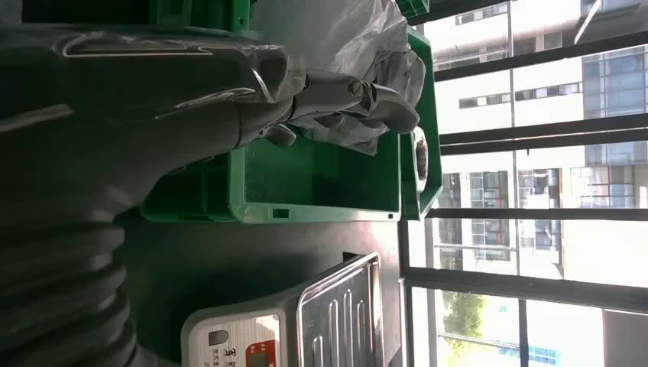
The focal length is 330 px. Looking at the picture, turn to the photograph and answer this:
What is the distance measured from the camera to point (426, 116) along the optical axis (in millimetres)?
712
